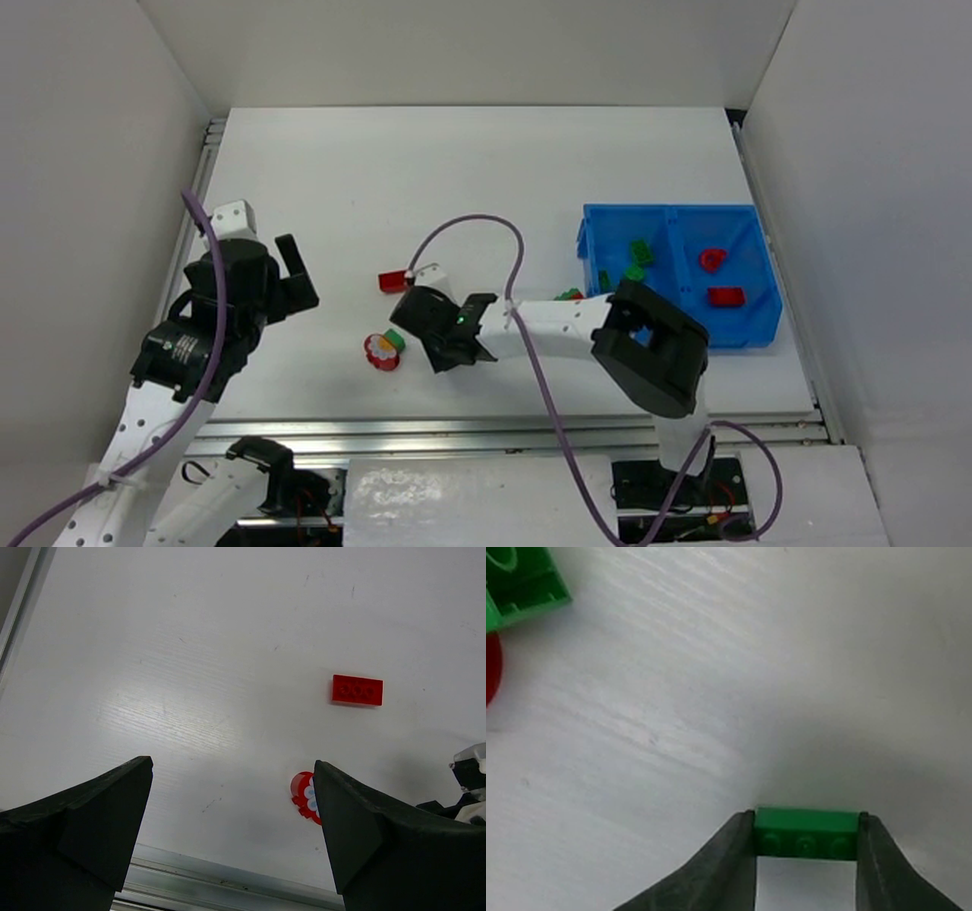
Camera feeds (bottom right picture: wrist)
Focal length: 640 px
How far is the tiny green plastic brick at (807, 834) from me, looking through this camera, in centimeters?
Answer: 14.2 cm
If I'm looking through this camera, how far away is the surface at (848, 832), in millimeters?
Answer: 141 mm
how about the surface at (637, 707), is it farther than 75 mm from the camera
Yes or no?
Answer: yes
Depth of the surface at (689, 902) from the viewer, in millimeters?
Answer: 93 mm
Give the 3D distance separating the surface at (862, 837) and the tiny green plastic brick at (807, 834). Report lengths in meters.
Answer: 0.020 m
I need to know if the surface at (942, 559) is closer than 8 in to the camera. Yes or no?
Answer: yes
